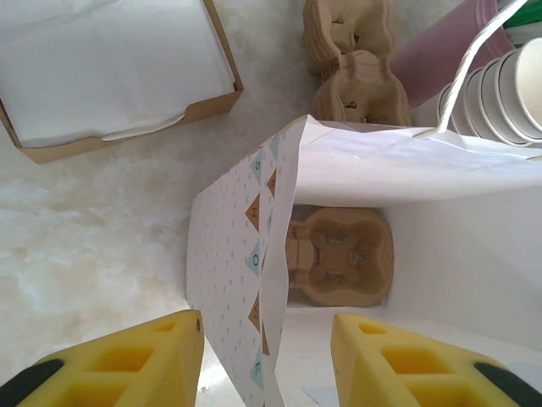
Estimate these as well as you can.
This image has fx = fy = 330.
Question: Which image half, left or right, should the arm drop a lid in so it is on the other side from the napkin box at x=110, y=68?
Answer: right

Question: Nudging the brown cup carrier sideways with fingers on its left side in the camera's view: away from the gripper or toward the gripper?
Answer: away from the gripper

